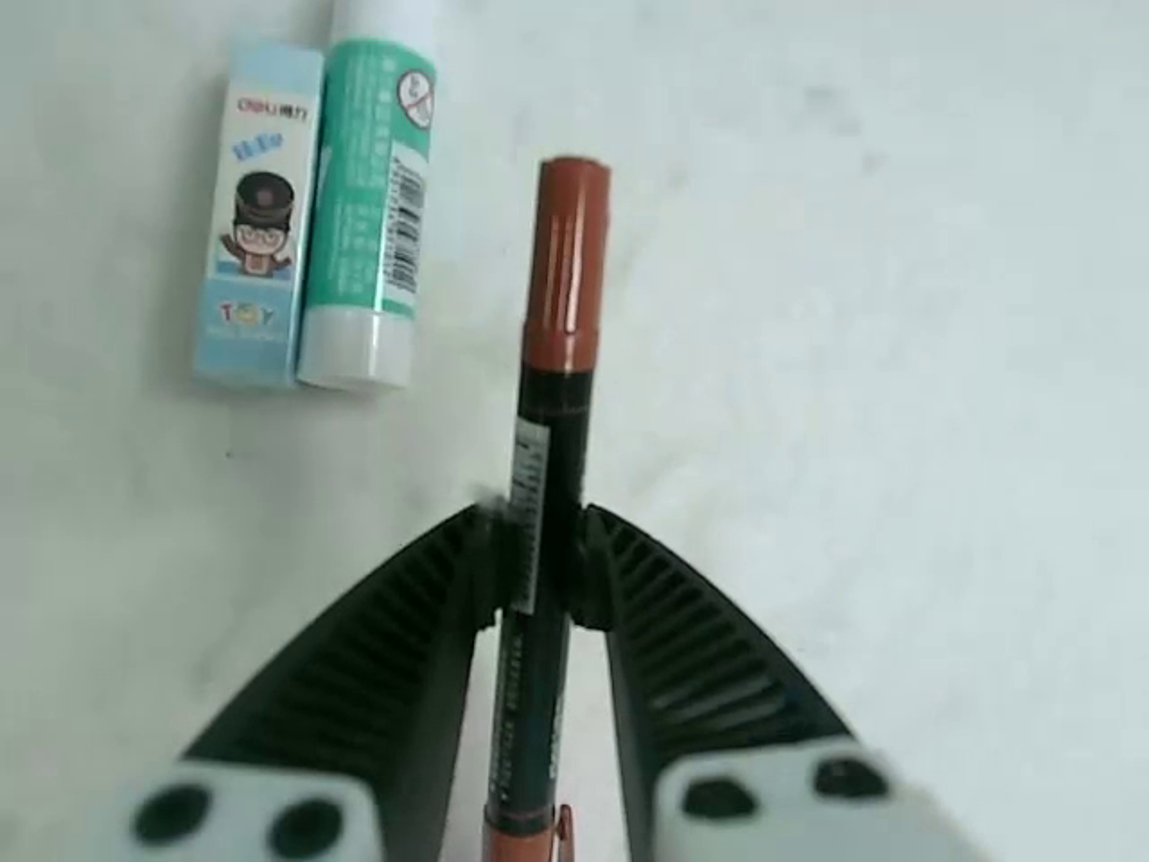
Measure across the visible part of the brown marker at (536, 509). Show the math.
True span ~ 1.1 cm
Endpoints: (511, 507), (579, 513)
Span in the image = sqrt((579 - 511)**2 + (513 - 507)**2) = 68 px
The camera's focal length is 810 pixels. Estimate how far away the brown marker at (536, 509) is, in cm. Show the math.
Distance from the camera = focal length * true span / span in the image = 810 * 1.1 / 68 = 13.1 cm
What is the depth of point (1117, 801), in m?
0.194
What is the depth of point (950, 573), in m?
0.192
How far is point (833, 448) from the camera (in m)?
0.189
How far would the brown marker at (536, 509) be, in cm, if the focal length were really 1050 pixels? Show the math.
Distance from the camera = focal length * true span / span in the image = 1050 * 1.1 / 68 = 17.0 cm
